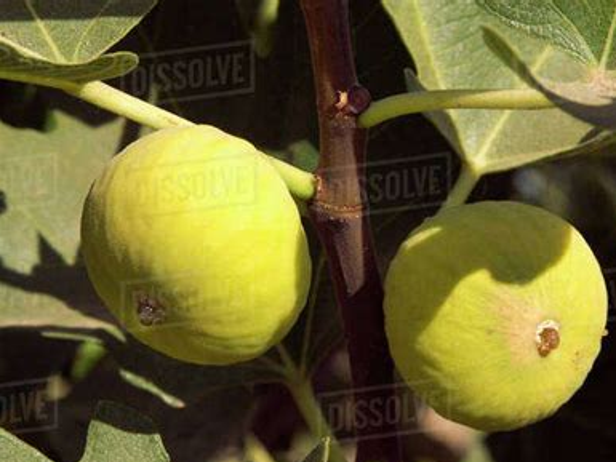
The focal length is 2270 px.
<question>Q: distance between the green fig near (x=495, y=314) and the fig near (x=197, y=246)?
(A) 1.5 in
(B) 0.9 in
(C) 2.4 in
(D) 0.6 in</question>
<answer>C</answer>
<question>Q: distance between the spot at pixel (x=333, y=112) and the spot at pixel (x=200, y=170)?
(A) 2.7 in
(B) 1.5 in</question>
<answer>B</answer>
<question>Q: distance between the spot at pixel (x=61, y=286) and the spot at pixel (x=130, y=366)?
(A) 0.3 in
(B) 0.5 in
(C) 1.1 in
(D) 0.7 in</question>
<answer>C</answer>
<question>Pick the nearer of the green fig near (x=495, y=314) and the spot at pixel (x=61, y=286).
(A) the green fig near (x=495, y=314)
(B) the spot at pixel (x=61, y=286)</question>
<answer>A</answer>
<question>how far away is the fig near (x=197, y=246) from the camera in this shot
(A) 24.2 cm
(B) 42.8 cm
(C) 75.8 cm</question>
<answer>B</answer>
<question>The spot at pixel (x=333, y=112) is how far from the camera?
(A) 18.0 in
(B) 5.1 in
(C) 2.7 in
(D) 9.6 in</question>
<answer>A</answer>
